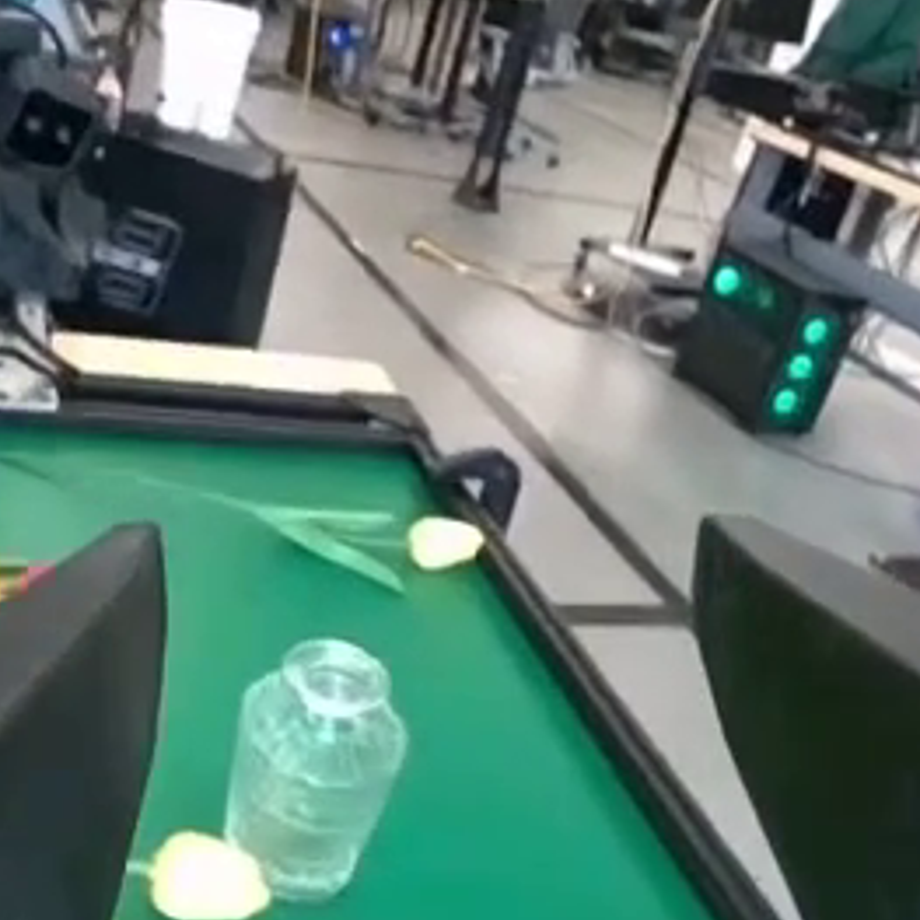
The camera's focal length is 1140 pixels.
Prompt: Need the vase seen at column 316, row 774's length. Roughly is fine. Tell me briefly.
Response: Around 11 cm, longest side.

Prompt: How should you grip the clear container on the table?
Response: Gently around its body, keeping it upright

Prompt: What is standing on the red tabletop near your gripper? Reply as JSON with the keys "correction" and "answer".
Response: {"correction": "The tabletop is green, not red.", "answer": "a clear, jar-like container"}

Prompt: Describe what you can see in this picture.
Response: Between two dark gripper fingers, a clear vessel and artificial-looking pale yellow flowers lie on a table surface, with a cluttered workspace of equipment, cables and a computer with glowing lights behind it.

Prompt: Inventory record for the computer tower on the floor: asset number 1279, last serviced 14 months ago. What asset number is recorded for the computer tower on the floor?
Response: Asset number 1279

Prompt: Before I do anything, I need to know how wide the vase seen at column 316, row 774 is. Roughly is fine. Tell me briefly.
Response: Maybe 7 cm.

